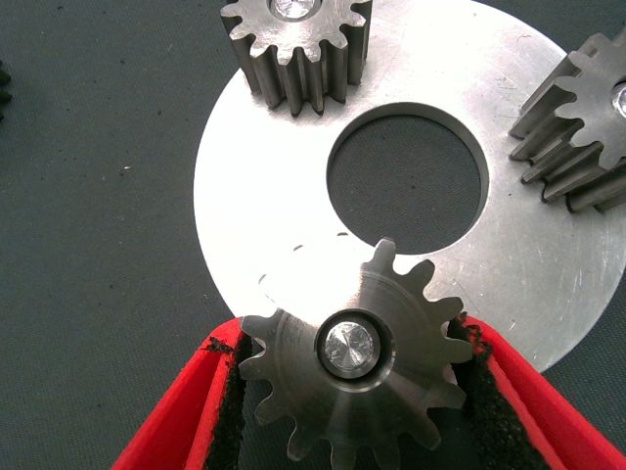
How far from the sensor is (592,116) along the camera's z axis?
0.294 feet

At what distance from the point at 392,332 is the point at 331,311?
13mm

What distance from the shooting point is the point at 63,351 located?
120mm

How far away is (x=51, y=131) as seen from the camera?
13.7 cm

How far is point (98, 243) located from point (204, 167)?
4.6cm

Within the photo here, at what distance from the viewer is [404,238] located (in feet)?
0.398

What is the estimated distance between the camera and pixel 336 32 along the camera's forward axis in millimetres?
98

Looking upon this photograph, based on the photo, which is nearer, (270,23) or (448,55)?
(270,23)

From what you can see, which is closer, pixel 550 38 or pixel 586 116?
pixel 586 116

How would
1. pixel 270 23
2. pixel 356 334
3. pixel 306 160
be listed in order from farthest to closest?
pixel 306 160 → pixel 270 23 → pixel 356 334

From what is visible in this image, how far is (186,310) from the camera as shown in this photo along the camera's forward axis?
121mm

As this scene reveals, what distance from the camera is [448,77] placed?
0.122m

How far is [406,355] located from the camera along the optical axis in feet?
0.245

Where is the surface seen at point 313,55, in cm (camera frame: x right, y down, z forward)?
(-0.1, -4.6, 9.8)

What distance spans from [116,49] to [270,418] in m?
0.143

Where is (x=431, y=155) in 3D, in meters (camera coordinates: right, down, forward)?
(0.038, -0.025, 0.125)

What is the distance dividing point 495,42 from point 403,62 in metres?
0.031

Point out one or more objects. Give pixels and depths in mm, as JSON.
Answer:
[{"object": "smaller gear", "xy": [358, 382], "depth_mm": 75}, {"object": "round silver plate", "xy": [273, 195], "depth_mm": 120}]
